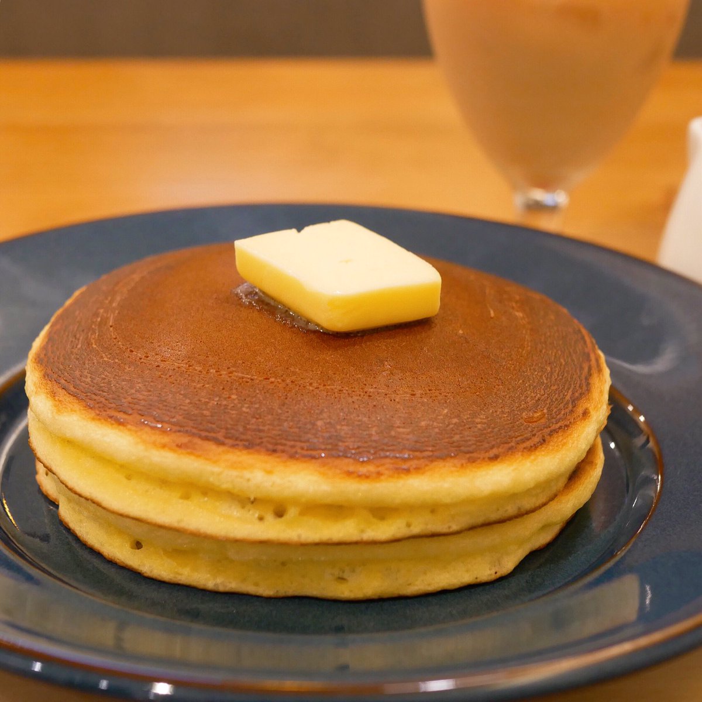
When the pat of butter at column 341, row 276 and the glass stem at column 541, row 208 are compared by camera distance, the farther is the glass stem.
